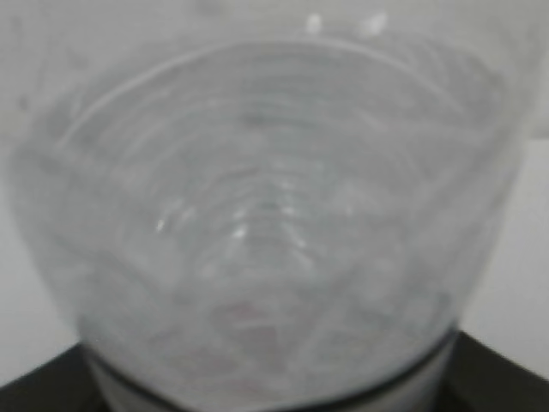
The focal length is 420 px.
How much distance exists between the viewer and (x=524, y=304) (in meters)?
0.19

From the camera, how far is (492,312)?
0.19 metres

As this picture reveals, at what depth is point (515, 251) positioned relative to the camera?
0.22m

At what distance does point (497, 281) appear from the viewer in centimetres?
20.4

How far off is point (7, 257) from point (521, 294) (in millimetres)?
275

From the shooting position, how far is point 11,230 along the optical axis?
267mm

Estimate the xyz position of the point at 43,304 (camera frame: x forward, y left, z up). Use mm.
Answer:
(216, 118, -57)

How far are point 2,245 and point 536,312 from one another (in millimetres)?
290

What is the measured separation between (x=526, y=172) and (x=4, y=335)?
12.17 inches

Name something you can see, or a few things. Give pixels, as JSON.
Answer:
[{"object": "bottle", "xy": [274, 215]}]

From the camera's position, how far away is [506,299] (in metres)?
0.20

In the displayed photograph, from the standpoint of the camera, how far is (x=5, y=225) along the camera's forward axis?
272 millimetres

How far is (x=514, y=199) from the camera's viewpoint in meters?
0.25

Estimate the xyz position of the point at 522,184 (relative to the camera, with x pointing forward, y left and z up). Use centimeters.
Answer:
(26.4, -15.3, 0.4)
